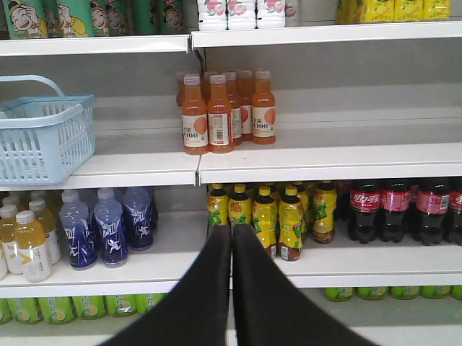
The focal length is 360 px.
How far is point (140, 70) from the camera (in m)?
1.09
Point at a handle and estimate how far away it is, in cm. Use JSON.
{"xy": [23, 77], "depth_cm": 70.7}
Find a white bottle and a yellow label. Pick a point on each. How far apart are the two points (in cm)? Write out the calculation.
White bottle: pixel (240, 21), depth ~ 78.8 cm
Yellow label: pixel (217, 203), depth ~ 98.3 cm
Gap across the image ~ 42.9 cm
Depth gap = 98.3 - 78.8 = 19.5 cm
Straight-line distance = sqrt(gap across the image**2 + depth gap**2) = sqrt(42.9**2 + 19.5**2) = 47.1 cm
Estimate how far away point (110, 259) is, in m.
0.97
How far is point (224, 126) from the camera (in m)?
0.91
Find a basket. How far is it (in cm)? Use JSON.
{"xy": [47, 136], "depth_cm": 72.1}
